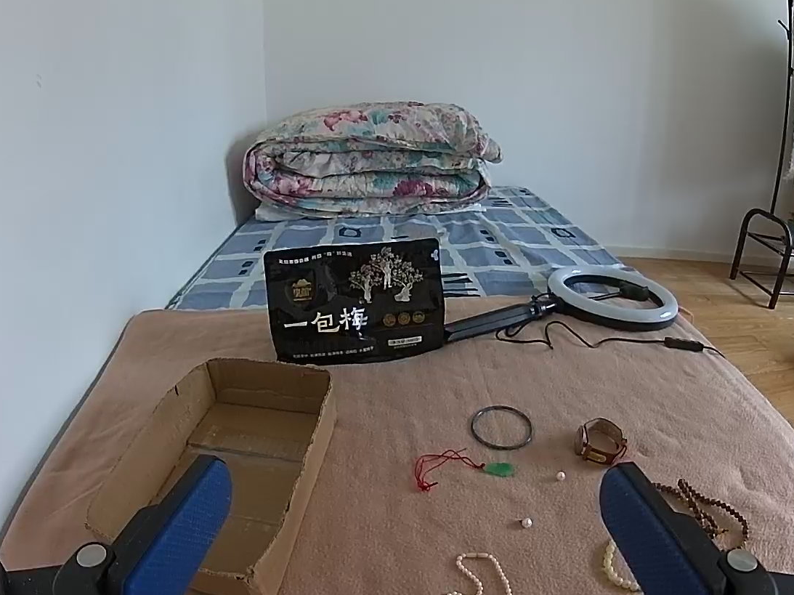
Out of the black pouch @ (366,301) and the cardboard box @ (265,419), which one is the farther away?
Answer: The black pouch.
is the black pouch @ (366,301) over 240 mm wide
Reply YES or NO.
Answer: NO.
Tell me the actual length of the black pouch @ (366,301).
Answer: Roughly 232 mm.
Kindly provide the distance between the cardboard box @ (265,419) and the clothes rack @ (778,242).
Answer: Roughly 2216 mm.
